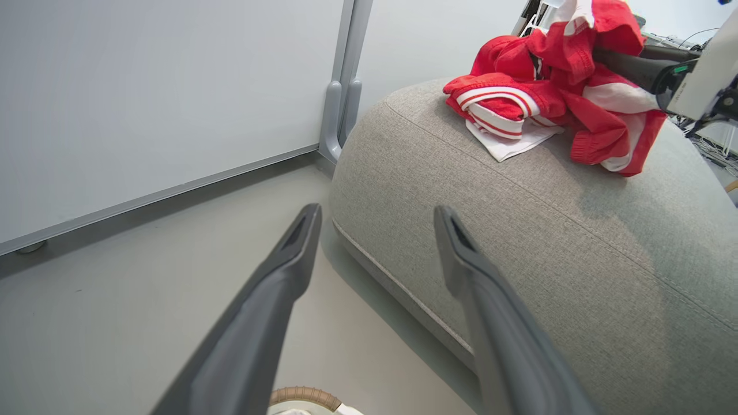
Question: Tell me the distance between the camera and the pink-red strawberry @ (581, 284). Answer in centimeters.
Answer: no pink-red strawberry in this image

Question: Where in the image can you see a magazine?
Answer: not in frame

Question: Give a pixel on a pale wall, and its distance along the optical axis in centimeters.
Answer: (145, 98), 38.7 centimeters

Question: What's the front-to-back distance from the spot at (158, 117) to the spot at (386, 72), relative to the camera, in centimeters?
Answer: 35.1 centimeters

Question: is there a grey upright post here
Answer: yes

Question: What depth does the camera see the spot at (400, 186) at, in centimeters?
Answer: 35.9 centimeters

